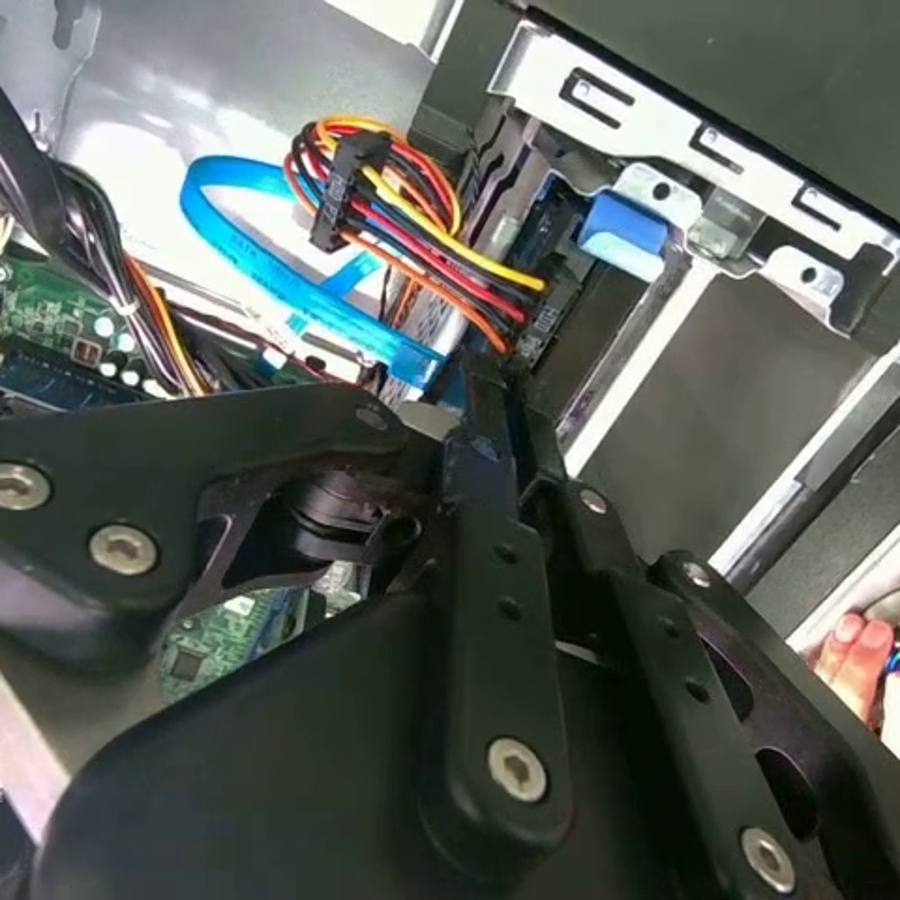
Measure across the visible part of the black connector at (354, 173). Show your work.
Actual size ≈ 2.5 cm
Opposite edges: (329, 251), (369, 132)
Size in pixels = √((369 − 329)² + (251 − 132)²) = 126 px
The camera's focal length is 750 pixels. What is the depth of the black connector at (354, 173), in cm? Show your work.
Distance from the camera = focal length × actual size / size in pixels = 750 × 2.5 / 126 = 14.9 cm
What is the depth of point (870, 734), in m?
0.095
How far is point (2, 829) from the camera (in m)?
0.324
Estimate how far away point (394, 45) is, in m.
0.268
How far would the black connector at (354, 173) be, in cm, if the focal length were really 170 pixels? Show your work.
Distance from the camera = focal length × actual size / size in pixels = 170 × 2.5 / 126 = 3.4 cm
